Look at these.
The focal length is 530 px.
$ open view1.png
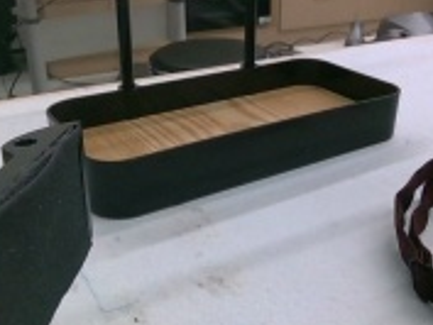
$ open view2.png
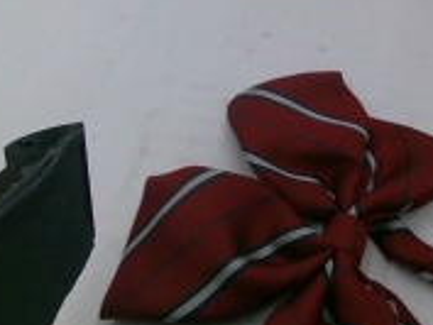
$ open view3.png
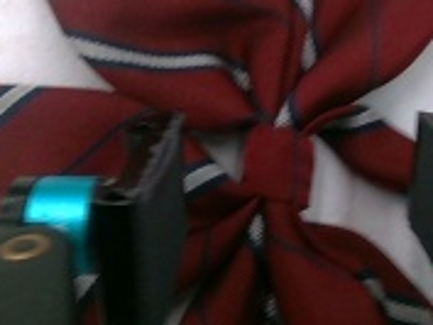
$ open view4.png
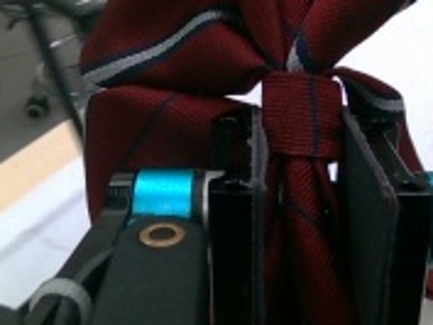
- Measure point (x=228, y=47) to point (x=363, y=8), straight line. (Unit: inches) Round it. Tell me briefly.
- The estimated distance from point (x=363, y=8) to point (x=228, y=47) is 1 inch.
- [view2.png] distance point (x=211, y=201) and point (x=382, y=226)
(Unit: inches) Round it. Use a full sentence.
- In the real scene, point (x=211, y=201) and point (x=382, y=226) are separated by 3 inches, point to point.
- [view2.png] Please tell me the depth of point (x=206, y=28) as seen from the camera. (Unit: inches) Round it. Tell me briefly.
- The picture puts point (x=206, y=28) at a depth of 12 inches.
